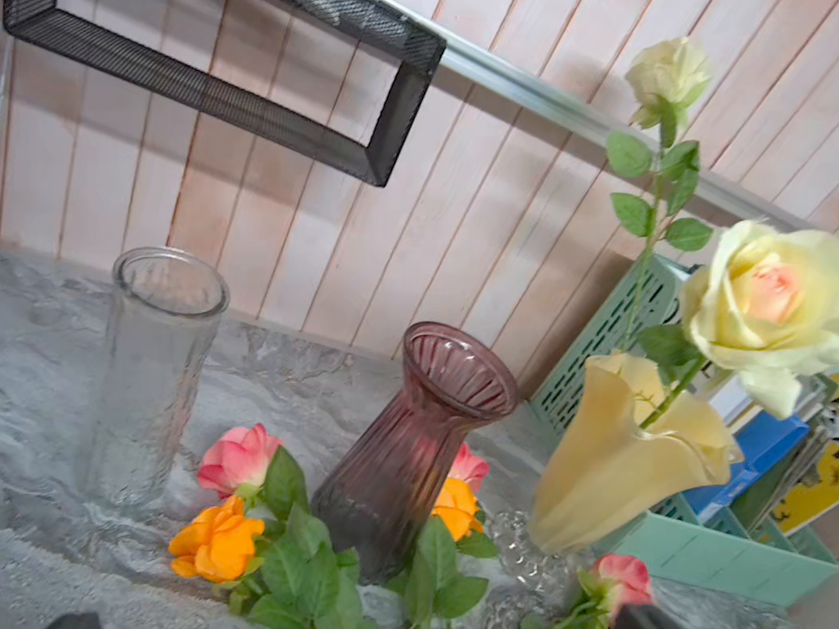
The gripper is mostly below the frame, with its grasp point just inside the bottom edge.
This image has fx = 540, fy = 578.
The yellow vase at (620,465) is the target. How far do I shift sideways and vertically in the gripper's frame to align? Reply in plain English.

In the gripper's own frame, pointing the fingers straight at the yellow vase at (620,465) calls for a shift of 0.224 meters right and 0.222 meters down.

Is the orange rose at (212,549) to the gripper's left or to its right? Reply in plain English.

With respect to the fingers, the orange rose at (212,549) is located on the left.

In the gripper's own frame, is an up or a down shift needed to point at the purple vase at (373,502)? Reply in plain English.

In gripper coordinates, pointing straight at the purple vase at (373,502) requires the gripper to move down.

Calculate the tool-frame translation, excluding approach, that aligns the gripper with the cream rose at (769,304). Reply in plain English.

In the tool frame, pointing the fingers straight at the cream rose at (769,304) calls for a shift of 0.205 meters right and 0.026 meters down.

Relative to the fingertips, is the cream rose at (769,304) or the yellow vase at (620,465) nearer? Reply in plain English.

Comparing the cream rose at (769,304) with the yellow vase at (620,465), the fingertips are nearer to the cream rose.

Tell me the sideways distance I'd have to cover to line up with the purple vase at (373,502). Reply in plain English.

Centering the tool tip on the purple vase at (373,502) calls for a sideways translation of 0.013 meters right.

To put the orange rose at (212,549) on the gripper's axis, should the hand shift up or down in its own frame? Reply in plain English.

In gripper coordinates, pointing straight at the orange rose at (212,549) requires the gripper to move down.

